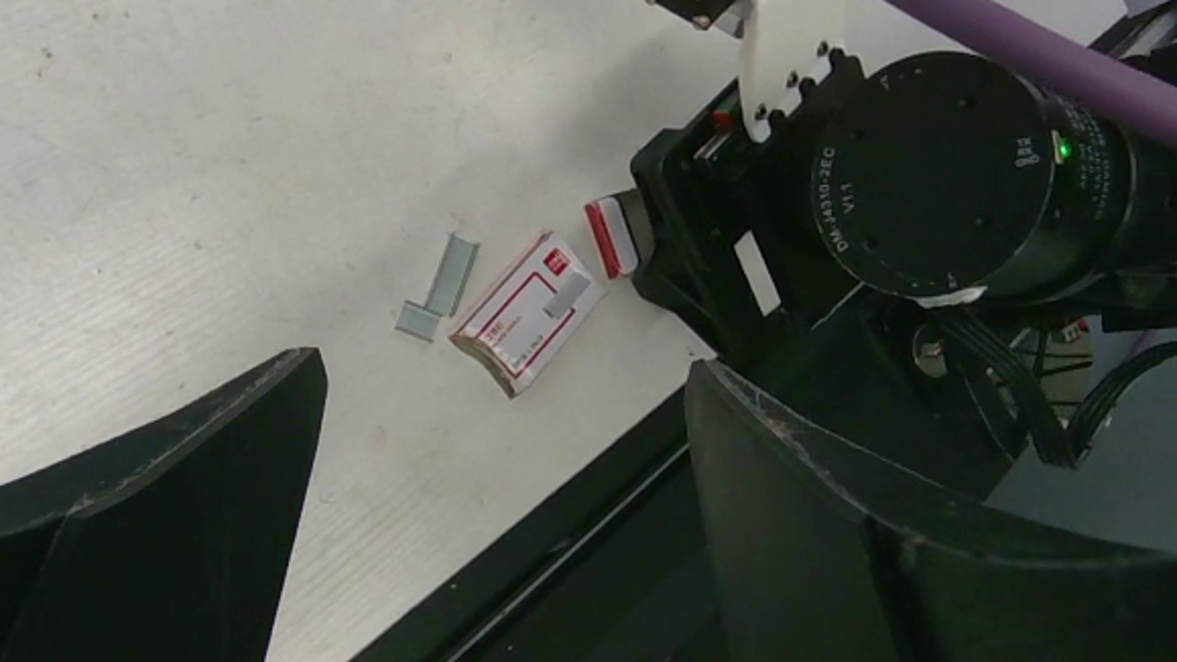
So how long's the box at column 525, row 315? In cm, please. Roughly is fine. Digits only. 6
How far should the jaws open to grab the box at column 525, row 315? In cm, please. Roughly is fine. Digits only. 4
please estimate depth for the box at column 525, row 315
In cm, please. Roughly is fine. Digits only. 36
